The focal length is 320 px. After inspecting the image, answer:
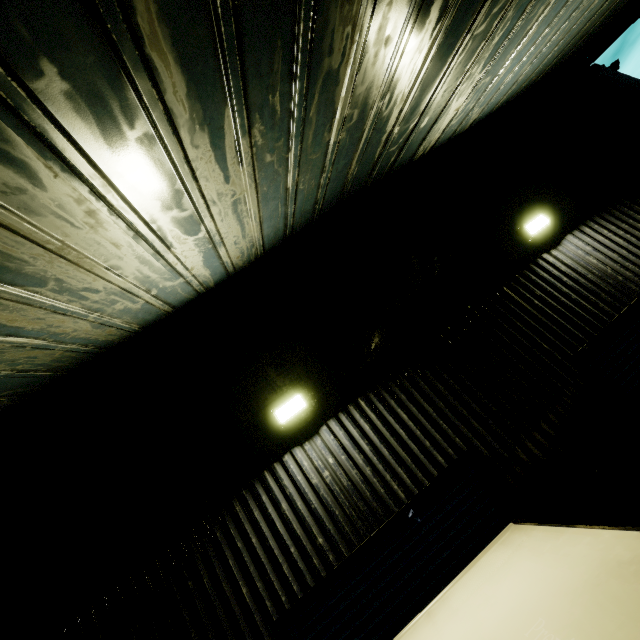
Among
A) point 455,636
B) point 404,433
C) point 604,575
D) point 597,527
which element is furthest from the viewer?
point 404,433

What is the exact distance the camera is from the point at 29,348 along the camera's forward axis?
294cm

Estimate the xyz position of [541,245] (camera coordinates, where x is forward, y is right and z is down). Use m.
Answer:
(5.35, 3.70, -1.25)

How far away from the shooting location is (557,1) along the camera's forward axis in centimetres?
344

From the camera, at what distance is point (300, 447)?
4297 mm

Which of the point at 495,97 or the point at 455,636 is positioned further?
the point at 495,97

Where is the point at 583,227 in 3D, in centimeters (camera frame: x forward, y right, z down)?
(542, 446, -157)

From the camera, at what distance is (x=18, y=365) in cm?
308

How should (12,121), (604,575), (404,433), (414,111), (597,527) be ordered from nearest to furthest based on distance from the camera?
(12,121), (604,575), (597,527), (414,111), (404,433)

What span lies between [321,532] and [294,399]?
63.2 inches

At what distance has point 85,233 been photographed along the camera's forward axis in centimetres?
213

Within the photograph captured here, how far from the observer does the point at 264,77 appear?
1.93 meters

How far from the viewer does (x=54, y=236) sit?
199 cm

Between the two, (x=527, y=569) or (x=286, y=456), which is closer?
(x=527, y=569)

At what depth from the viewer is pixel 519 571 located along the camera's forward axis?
8.25ft

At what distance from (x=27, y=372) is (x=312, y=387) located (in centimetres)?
324

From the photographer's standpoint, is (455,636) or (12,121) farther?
(455,636)

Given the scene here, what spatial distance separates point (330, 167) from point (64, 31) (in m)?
2.64

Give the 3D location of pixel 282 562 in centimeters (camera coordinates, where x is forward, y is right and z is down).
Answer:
(374, -44, 284)

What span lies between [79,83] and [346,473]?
426 cm

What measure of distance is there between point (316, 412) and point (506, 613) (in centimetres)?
276

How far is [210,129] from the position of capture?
2.02 m

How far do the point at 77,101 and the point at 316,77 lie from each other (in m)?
1.48
